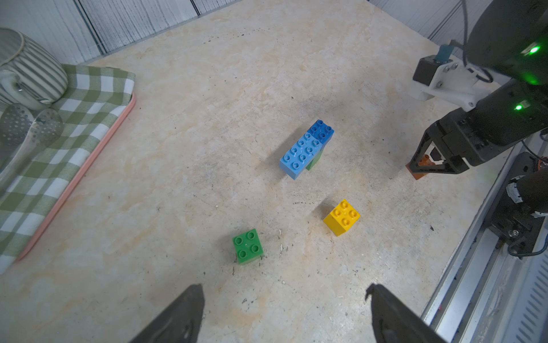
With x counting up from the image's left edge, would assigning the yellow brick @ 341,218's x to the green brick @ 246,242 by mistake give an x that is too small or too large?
Too large
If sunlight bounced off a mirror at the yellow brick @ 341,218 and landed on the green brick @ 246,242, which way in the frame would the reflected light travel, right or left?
Left
